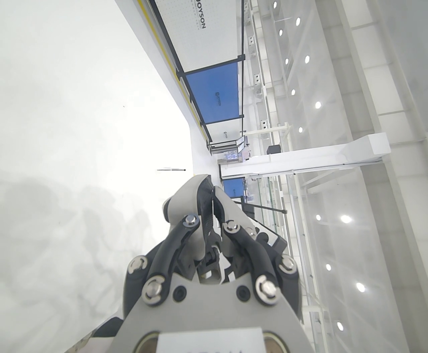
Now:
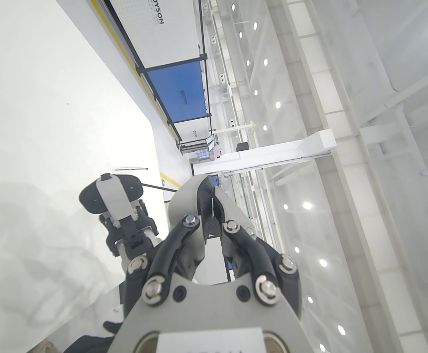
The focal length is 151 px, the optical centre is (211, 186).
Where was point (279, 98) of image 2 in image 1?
[320, 97]
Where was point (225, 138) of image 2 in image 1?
[256, 140]
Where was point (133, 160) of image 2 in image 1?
[172, 162]
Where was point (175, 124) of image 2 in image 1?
[207, 125]
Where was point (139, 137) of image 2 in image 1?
[178, 139]
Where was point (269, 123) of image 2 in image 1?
[306, 124]
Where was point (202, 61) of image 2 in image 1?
[239, 62]
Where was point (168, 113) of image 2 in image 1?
[202, 115]
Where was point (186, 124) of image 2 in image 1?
[217, 125]
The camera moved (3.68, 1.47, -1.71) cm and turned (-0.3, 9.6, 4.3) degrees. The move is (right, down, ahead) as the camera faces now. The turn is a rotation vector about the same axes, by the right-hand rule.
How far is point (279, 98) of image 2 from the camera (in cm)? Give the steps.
Match in image 1: (320, 97)
Lens distortion: small
Without the rotation = (320, 97) rotated by (0.3, -9.6, -4.3) degrees = (280, 98)
Parallax in x = 280 − 279 = 1 px, too small to triangulate
Depth by eye ≈ 375.7 cm
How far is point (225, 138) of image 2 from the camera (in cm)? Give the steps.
Match in image 1: (256, 140)
Lens distortion: small
Without the rotation = (256, 140) rotated by (0.3, -9.6, -4.3) degrees = (226, 138)
Parallax in x = 226 − 225 = 1 px, too small to triangulate
Depth by eye ≈ 512.4 cm
